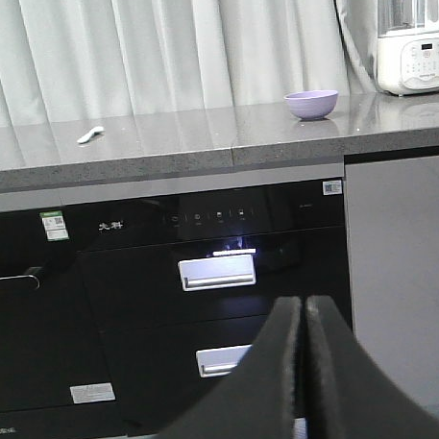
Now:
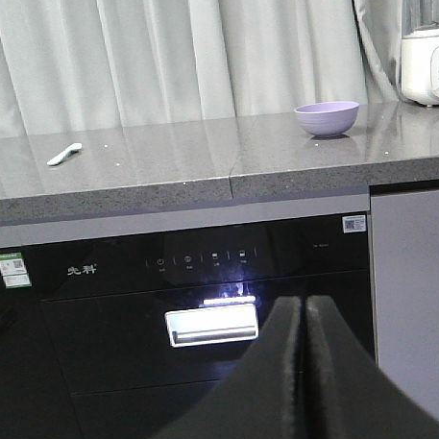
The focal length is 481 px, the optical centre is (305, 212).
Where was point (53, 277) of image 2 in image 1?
[87, 231]
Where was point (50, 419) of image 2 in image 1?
[81, 355]
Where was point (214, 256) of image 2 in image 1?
[219, 214]
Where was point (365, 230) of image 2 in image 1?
[341, 192]
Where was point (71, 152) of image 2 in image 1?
[95, 133]
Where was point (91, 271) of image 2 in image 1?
[118, 226]
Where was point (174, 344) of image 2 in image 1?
[185, 288]
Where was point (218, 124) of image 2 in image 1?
[219, 112]
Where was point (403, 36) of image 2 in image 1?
[379, 36]
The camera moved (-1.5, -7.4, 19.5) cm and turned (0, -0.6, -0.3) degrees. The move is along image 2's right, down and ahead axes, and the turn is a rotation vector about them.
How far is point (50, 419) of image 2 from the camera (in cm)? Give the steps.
In image 1: (81, 355)
Lens distortion: small
Corrected for the turn = (81, 355) rotated by (0, 0.6, 0.3) degrees = (86, 353)
Disparity in y = 353 - 419 = -66 px
Pixels from centre = 353 - 212 = 141 px
Depth = (focal length * move down - pixels from centre * move ahead) / disparity = (481 * (-7.4) - 141 * 19.5) / (-66) = (-3559.4 - 2749.5) / (-66) = -6308.9 / (-66) = 95.6 cm
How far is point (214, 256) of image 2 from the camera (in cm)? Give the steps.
In image 1: (219, 214)
Lens distortion: small
Corrected for the turn = (219, 214) rotated by (0, 0.6, 0.3) degrees = (224, 214)
Disparity in y = 214 - 256 = -42 px
Pixels from centre = 214 - 212 = 2 px
Depth = (focal length * move down - pixels from centre * move ahead) / disparity = (481 * (-7.4) - 2 * 19.5) / (-42) = (-3559.4 - 39) / (-42) = -3598.4 / (-42) = 85.7 cm
